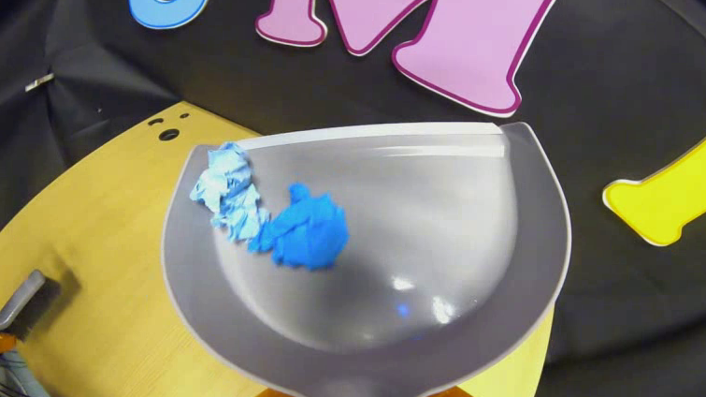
> Please report the distance between the lens and the crumpled darker blue wad near <306, 229>. Give it in cm.
The depth is 15.9cm.
> Please report the distance between the lens and the dustpan near <432, 266>. Give it in cm.
The depth is 14.5cm.
> Please report the distance between the lens and the crumpled light blue wad near <226, 190>. Give it in cm.
The depth is 16.3cm.
> Please report the distance between the lens and the surface at <524, 286>. Give it in cm.
The depth is 11.4cm.
> Please report the distance between the lens and the surface at <160, 319>. Give it in cm.
The depth is 30.6cm.
> Please report the distance between the lens and the surface at <152, 187>. Give it in cm.
The depth is 44.6cm.
> Need depth of the surface at <132, 161> from the camera. Give it in cm.
Its depth is about 48.1cm.
> In three-dimensional space, how far apart are the crumpled darker blue wad near <306, 229> and the surface at <204, 114>? Give it in cm.
Roughly 60.6cm.
